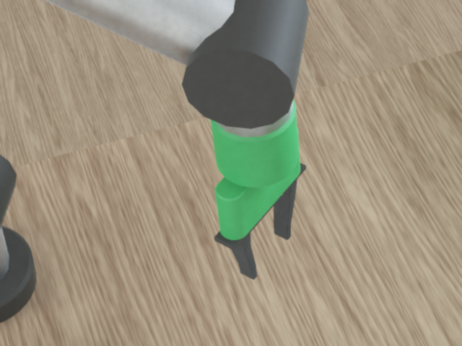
**Question:** At what distance from the camera does the spot at pixel <45, 187> appear? Give it in m. Number only.
**Answer:** 1.42

**Question:** Say the depth of the spot at pixel <227, 144>. Give it in m. Number only.
**Answer:** 1.05

**Question:** Out of the spot at pixel <289, 285> and the spot at pixel <335, 29>, which is closer in?
**Answer:** spot at pixel <289, 285>

**Question:** How long would a straight line from the spot at pixel <419, 174> to the spot at pixel <45, 187> be? Give it in m. Number only.
**Answer:** 0.43

**Question:** Find the depth of the spot at pixel <365, 279>. Give it in m. Number only.
**Answer:** 1.33

**Question:** Camera-to-spot at pixel <419, 174> range? Give it in m. Number only.
**Answer:** 1.43

**Question:** Please compute the straight-line distance between the spot at pixel <365, 279> and the spot at pixel <335, 29>. Give it in m. Number only.
**Answer:** 1.37

**Question:** Length of the straight line joining the spot at pixel <289, 285> and the spot at pixel <227, 144>? Give it in m. Number only.
**Answer:** 0.32

